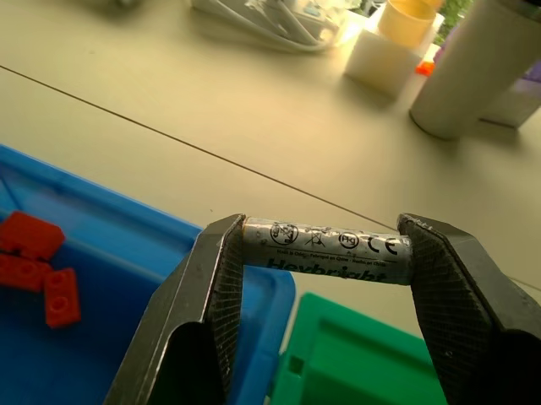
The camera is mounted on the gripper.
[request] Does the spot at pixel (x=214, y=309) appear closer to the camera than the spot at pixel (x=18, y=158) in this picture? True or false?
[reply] True.
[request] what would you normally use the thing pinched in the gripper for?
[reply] powering small electronic devices
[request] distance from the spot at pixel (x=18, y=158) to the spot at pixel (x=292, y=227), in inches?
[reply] About 7.4 inches.
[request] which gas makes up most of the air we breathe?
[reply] nitrogen
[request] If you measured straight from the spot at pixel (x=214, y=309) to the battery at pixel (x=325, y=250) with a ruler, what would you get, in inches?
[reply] About 1.5 inches.
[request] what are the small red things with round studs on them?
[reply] they look like toy building bricks.
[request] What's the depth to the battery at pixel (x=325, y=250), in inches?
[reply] About 3.5 inches.
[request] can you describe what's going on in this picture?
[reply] a black two-fingered gripper is holding a small printed cylinder over a pale tabletop. below it are a blue bin with some red pieces inside and a green bin that looks empty. some white cables, a yellow cup-like thing and a pale cylinder sit at the back.
